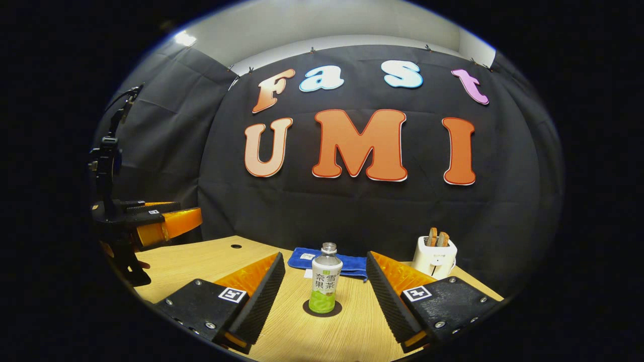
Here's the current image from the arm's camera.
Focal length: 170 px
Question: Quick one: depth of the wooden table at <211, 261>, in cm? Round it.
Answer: ~41cm.

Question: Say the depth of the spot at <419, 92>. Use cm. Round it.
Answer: ~47cm.

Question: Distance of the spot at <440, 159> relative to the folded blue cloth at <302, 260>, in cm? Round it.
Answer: ~62cm.

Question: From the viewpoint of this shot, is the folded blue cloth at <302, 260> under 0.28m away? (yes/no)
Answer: No.

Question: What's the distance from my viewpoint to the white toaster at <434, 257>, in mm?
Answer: ~295mm.

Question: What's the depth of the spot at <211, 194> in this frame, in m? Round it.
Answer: ~0.79m.

